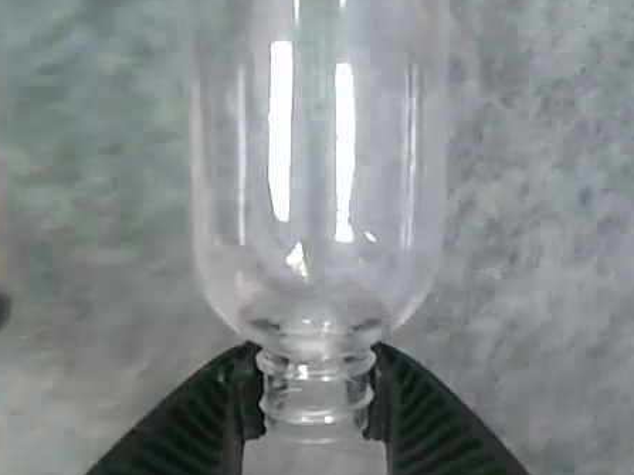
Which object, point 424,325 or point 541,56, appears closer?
point 541,56

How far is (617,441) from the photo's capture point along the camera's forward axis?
0.182 metres

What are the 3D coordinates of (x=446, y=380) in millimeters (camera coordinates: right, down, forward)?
(37, 42, 182)

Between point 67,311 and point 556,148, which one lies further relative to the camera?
point 67,311

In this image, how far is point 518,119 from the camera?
6.11 inches

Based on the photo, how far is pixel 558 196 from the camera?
160mm

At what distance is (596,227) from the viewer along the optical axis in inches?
6.35

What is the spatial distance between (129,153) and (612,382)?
0.483 ft

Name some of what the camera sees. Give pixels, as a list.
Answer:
- clear bottle (312, 128)

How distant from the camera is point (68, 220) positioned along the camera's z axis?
18.3 centimetres

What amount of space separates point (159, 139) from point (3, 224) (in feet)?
0.176

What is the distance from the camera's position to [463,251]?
0.168 m

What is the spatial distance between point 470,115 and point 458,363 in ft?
0.231

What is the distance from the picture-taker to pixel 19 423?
8.21 inches

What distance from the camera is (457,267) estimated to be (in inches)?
6.69

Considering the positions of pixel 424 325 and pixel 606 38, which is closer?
pixel 606 38

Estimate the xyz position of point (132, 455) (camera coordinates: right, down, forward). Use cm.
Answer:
(-2.6, 3.2, 9.4)

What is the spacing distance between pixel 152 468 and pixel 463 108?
0.108m
